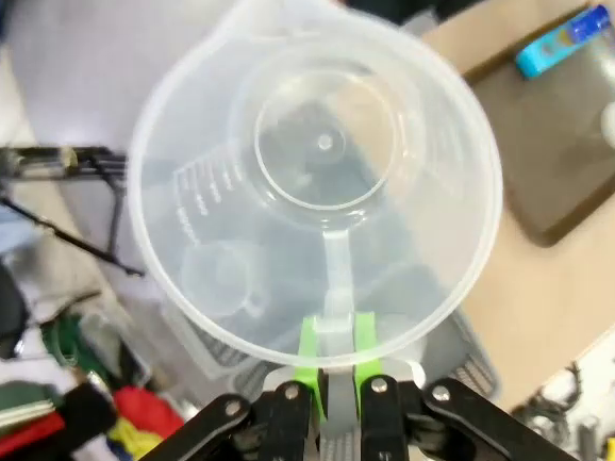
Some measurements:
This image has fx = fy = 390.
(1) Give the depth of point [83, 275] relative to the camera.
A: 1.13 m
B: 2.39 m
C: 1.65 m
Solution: C
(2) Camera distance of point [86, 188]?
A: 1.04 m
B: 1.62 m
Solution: B
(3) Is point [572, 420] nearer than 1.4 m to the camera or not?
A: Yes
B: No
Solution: A
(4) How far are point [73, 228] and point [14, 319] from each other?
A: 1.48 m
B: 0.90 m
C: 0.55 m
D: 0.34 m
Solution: C
